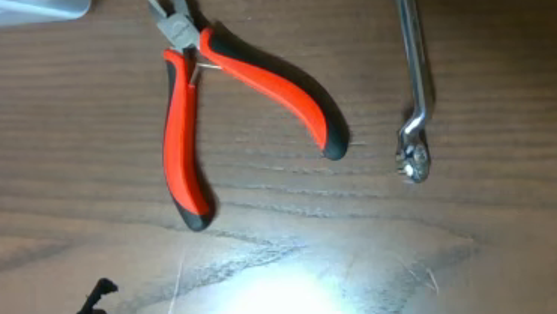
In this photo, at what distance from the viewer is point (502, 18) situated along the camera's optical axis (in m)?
0.200

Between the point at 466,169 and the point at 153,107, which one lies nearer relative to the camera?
the point at 466,169

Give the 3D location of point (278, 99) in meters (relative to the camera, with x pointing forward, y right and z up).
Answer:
(0.214, 0.001, 0.025)

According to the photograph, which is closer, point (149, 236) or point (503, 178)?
point (503, 178)

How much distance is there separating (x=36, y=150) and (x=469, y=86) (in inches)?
8.18

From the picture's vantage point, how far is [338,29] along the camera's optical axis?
0.217m

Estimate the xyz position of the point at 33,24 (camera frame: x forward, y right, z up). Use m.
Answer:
(0.249, -0.114, 0.062)

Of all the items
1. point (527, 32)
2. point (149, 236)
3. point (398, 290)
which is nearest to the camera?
point (527, 32)

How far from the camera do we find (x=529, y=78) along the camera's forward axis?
7.86 inches

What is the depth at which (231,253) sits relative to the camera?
0.238 m

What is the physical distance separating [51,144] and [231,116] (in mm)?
91

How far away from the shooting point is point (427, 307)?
0.717 feet

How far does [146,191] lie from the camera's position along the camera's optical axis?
24.4 cm

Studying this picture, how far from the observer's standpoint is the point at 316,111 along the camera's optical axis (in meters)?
0.212

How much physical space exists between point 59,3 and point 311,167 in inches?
4.89

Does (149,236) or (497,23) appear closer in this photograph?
(497,23)

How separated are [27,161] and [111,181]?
4.4cm

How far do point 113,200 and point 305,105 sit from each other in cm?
10.7

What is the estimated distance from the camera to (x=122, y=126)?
0.244 meters

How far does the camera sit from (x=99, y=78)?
244 millimetres

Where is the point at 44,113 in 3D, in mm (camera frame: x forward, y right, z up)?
(252, -111, 21)

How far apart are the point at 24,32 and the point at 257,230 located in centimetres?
14.5

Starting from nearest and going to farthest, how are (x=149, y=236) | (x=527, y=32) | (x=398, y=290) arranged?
(x=527, y=32) < (x=398, y=290) < (x=149, y=236)
